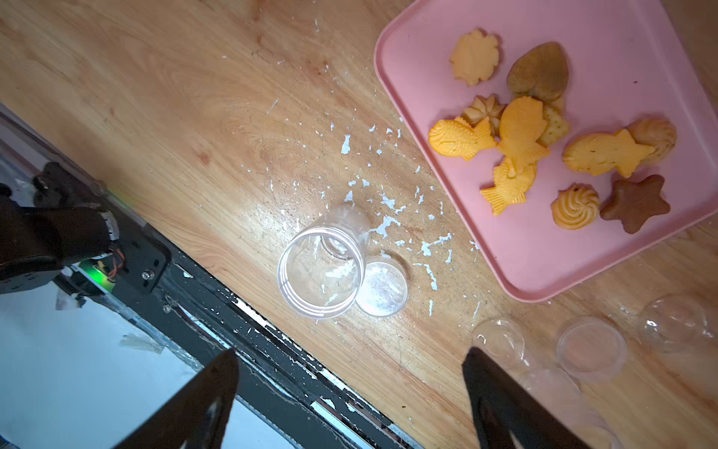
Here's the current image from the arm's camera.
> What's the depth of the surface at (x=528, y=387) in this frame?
0.287 m
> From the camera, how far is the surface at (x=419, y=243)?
0.287 m
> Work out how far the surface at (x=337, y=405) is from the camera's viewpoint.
0.341 m
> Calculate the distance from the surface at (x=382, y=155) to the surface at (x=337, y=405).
0.313 m
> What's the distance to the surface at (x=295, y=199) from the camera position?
0.299 m
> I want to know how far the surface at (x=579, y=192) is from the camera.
0.245 m
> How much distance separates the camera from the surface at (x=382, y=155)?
0.277 m
